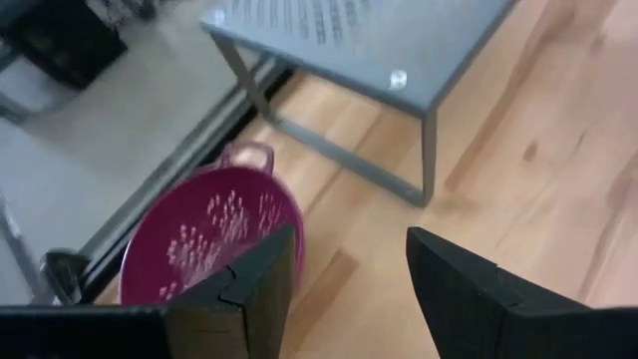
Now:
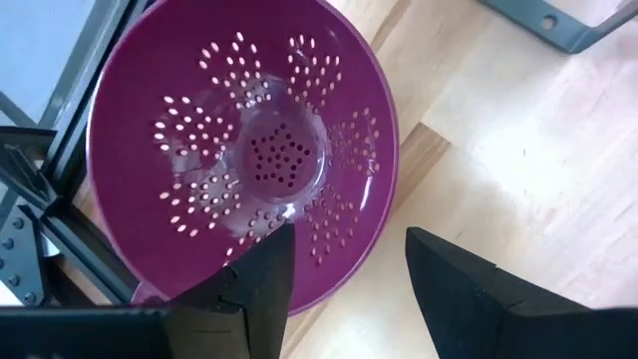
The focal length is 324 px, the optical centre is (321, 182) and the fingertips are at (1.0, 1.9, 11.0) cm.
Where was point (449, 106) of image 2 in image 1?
[357, 238]
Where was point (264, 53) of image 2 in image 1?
[246, 203]
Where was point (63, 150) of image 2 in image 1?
[94, 270]
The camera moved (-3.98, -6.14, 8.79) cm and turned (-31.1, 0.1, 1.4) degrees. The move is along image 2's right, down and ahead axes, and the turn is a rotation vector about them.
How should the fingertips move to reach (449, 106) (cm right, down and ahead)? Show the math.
Match in image 1: (357, 238)
Lens distortion: small
With the camera's turn undone = (357, 238) rotated by (31.1, -0.1, -1.4) degrees = (358, 55)
Disparity in x = 358 - 449 = -91 px
Pixels from centre = 358 - 321 = 37 px
Depth = (focal length * move right - pixels from centre * move ahead) / disparity = (324 * (-3.98) - 37 * 8.79) / (-91) = (-1289.52 - 325.23) / (-91) = -1614.75 / (-91) = 17.7 cm
Right of the camera = (x - centre x) * depth / focal length = (449 - 321) * 17.7 / 324 = 7.0 cm
Down from the camera = (y - centre y) * depth / focal length = (106 - 182) * 17.7 / 324 = -4.2 cm
Offset = (right, down, depth) - fingertips = (7.0, -4.2, 17.7) - (1.0, 1.9, 11.0) = (6.0, -6.1, 6.7) cm
Would the fingertips close on that exact spot? no
